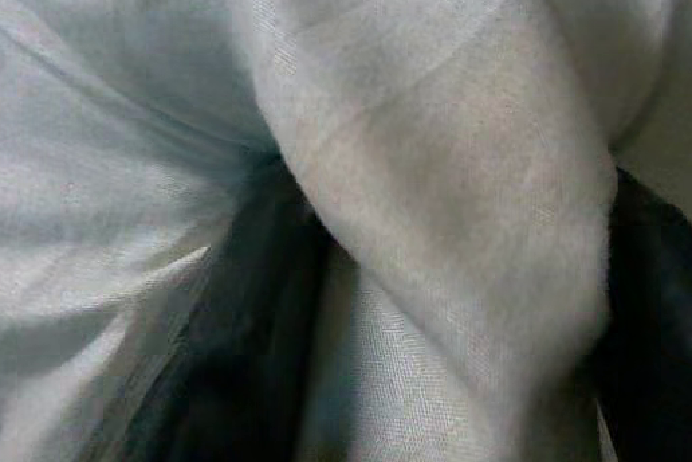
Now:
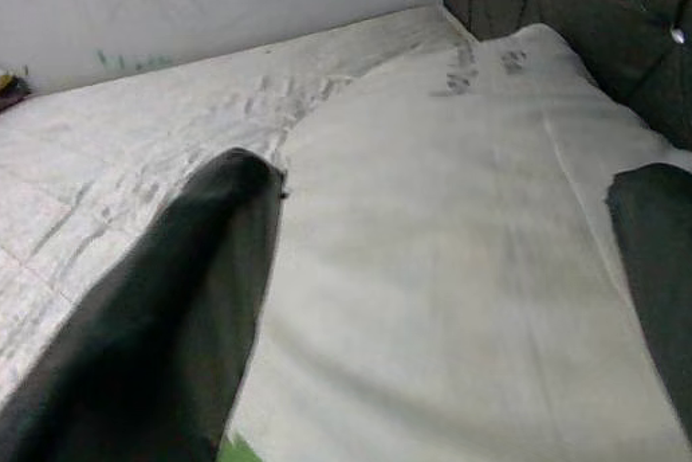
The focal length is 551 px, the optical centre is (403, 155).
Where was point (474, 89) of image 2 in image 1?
out of view
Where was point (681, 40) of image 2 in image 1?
out of view
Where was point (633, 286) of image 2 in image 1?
on the gripper
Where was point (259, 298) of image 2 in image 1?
on the gripper
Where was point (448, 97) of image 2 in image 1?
out of view
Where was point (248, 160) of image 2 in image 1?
on the gripper
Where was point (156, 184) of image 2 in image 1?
out of view
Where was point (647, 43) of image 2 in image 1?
out of view
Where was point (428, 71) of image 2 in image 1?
out of view
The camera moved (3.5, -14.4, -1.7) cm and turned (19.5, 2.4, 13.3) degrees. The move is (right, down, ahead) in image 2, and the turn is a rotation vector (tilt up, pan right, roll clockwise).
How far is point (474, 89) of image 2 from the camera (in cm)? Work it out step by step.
Same point in image 1: out of view, so can't triangulate
Estimated depth ≈ 41.2 cm
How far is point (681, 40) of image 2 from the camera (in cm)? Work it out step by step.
Same point in image 1: out of view, so can't triangulate
Estimated depth ≈ 35.7 cm
